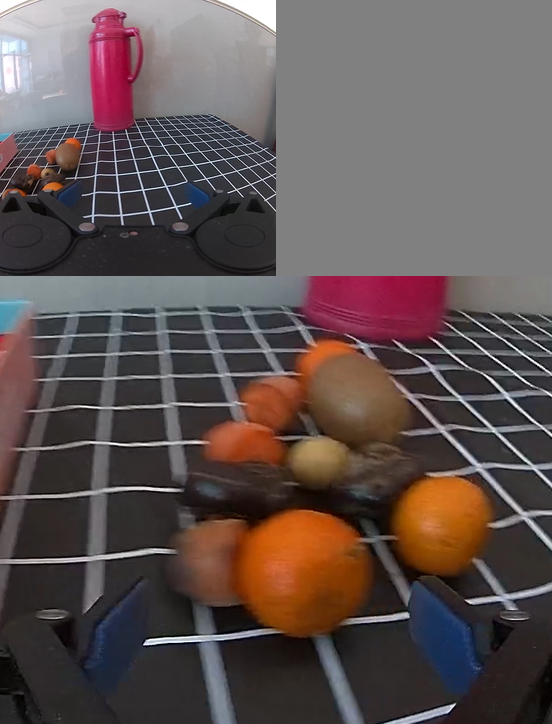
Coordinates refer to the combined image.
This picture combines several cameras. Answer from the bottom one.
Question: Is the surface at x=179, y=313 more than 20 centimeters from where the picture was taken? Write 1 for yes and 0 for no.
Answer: 1

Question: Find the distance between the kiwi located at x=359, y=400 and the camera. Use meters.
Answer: approximately 0.288 meters

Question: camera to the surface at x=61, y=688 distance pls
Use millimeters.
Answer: approximately 77 millimeters

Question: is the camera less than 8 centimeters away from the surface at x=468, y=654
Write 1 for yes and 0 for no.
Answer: 0

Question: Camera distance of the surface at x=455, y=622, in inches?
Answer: approximately 4.3 inches

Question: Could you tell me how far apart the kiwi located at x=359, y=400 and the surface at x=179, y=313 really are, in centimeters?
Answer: approximately 27.1 centimeters

